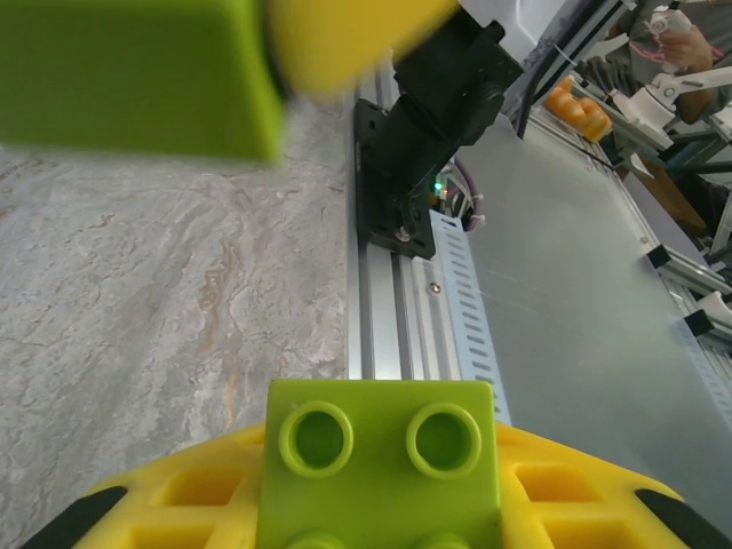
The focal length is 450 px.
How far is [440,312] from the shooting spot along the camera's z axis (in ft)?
1.130

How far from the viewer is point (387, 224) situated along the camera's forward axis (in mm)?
361

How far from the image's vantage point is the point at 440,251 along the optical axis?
15.46 inches

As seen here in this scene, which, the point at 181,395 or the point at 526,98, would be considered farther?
the point at 526,98

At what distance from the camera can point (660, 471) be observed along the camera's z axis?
37.1 centimetres

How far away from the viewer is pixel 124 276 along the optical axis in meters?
0.230

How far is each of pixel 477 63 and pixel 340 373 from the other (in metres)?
0.223

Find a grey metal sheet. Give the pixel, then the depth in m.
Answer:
(572, 286), 0.487 m

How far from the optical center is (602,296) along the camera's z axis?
51.0cm

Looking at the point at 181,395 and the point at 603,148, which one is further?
the point at 603,148

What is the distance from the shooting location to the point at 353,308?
30.1 cm

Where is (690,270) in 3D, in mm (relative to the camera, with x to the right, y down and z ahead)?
(488, -7, 679)

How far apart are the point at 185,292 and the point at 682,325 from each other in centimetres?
62.4

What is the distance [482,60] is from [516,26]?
0.029 metres

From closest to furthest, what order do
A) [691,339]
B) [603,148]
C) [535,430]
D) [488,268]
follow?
[535,430]
[488,268]
[691,339]
[603,148]

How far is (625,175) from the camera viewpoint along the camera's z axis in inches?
35.27

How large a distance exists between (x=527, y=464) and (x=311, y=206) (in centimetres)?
29.2

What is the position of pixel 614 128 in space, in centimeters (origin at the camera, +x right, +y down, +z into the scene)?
(53.4, -32.2, 97.6)
